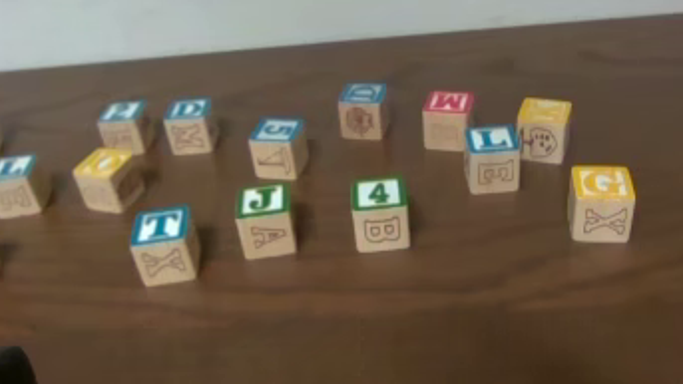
### Which has the larger distance to the camera, point x=277, y=357 or point x=297, y=4?
a. point x=277, y=357
b. point x=297, y=4
b.

### Determine whether point x=140, y=209 is located at a distance greater than 20 centimeters from the camera.
a. Yes
b. No
a.

### Distance of point x=277, y=126 from the lens?
a. 43.0 centimeters
b. 16.0 centimeters
c. 26.2 centimeters
a.

### I'd like the distance from the camera to point x=401, y=72.
a. 54.4 centimeters
b. 26.3 centimeters
a.

### Give me the depth of point x=604, y=199.
a. 49.3 centimeters
b. 33.7 centimeters
c. 15.7 centimeters
d. 23.0 centimeters
b.

### Straight-line distance, point x=297, y=4 to point x=277, y=357?
a. 59.2 centimeters
b. 37.7 centimeters
b.

### Work out how far point x=140, y=209 is from point x=277, y=126.
a. 30.5 centimeters
b. 52.1 centimeters
c. 17.9 centimeters
d. 10.5 centimeters
d.

### Point x=494, y=379 is how far from point x=401, y=72?
a. 31.4 centimeters
b. 89.4 centimeters
c. 63.1 centimeters
d. 44.5 centimeters
a.

